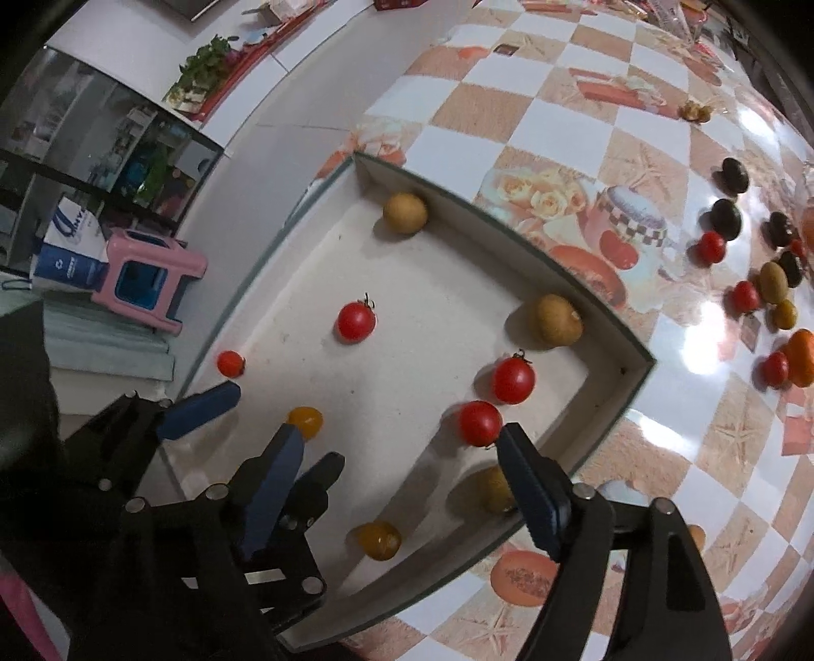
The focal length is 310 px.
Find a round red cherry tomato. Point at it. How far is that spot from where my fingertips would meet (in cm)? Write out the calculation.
Where the fingertips would meet: pixel (402, 433), depth ≈ 12.9 cm
Round red cherry tomato: pixel (478, 418), depth ≈ 13.7 cm
Ahead = object depth - fingertip depth = 13.7 - 12.9 = 0.8 cm
Right of the fingertips ≈ 3.5 cm
Down from the fingertips ≈ -0.4 cm
Total distance = sqrt(ahead^2 + right^2 + down^2) = sqrt(0.8^2 + 3.5^2 + (-0.4)^2) = 3.6 cm
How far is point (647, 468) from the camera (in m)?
0.124
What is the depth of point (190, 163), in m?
1.099
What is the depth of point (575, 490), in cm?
7.2
